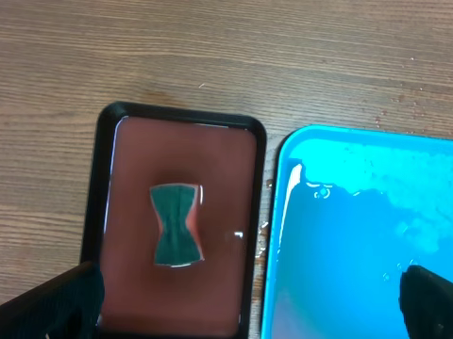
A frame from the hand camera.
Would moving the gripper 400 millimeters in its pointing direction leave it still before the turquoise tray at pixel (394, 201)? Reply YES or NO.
NO
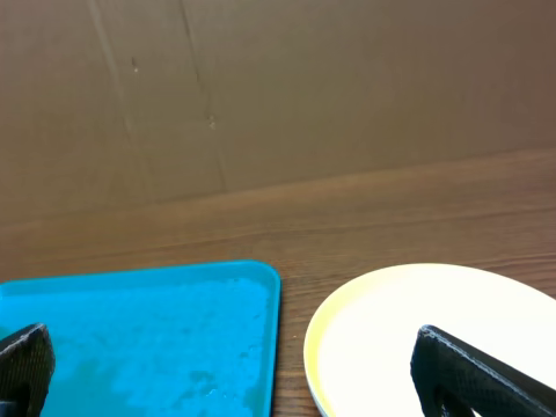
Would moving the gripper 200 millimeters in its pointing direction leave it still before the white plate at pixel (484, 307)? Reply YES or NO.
NO
